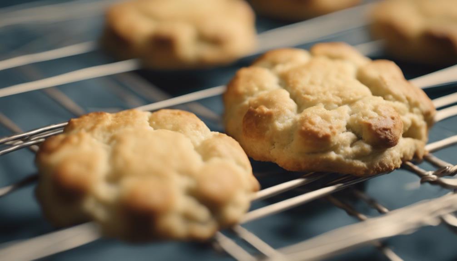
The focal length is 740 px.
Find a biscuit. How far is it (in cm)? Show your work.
Position in the image: (144, 175)
Edge pixels: (38, 166), (257, 182)
Apparent span = sqrt((257 - 38)^2 + (182 - 166)^2) = 220 px
True span ≈ 6.3 cm
Distance = focal length * true span / apparent span = 740 * 6.3 / 220 = 21.2 cm
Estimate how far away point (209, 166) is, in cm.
21.8
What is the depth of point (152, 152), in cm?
21.7
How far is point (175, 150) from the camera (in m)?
0.22
